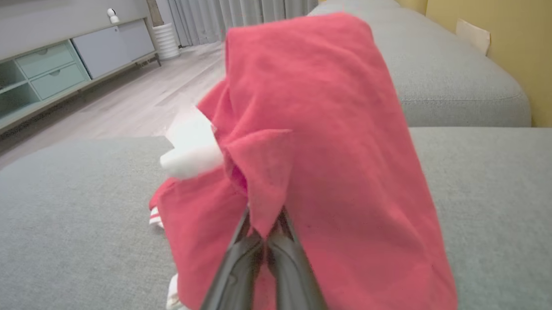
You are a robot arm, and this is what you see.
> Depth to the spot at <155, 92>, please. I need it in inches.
78.1 in
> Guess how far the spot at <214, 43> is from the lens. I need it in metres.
3.594 m
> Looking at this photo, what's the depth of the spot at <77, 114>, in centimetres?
183.5 cm
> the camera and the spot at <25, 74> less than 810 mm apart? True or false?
False
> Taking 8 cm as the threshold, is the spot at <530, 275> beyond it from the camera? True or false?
True
